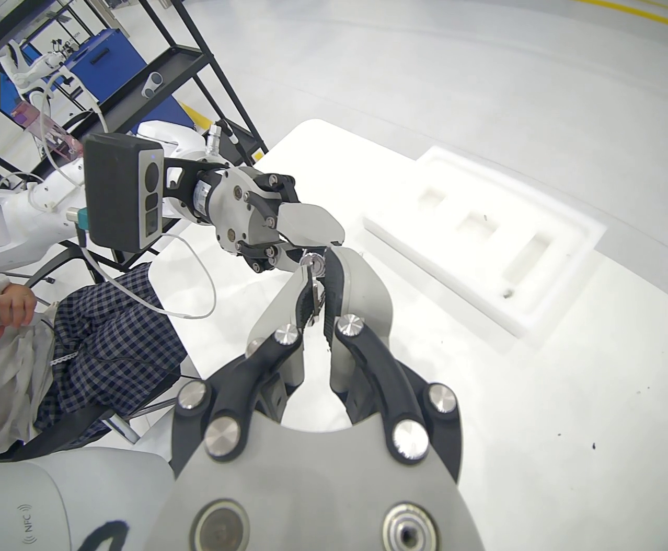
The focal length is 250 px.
point <262, 83> distance from lens: 2.1 m.
foreground pick, point <191, 385> vs point <137, 28>: Point <191, 385>.
point <545, 96> depth estimate: 1.2 m.
nearer the camera, point <215, 97> or point <414, 99>: Point <414, 99>.
